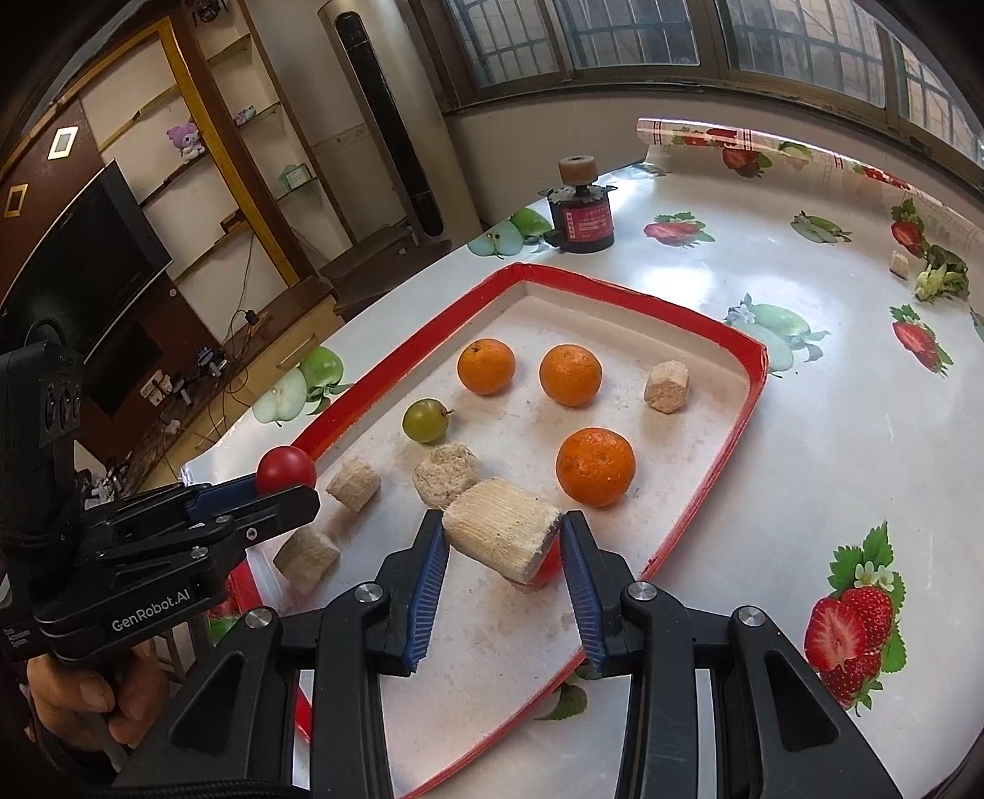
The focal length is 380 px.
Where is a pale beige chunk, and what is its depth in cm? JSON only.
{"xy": [497, 522], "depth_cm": 11.1}
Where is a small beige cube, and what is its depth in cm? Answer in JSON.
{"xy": [668, 386], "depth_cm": 18.3}
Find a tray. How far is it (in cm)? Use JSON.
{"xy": [503, 647], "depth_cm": 14.6}
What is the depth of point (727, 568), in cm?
14.0
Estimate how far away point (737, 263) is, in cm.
26.7
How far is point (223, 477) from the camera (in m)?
0.258
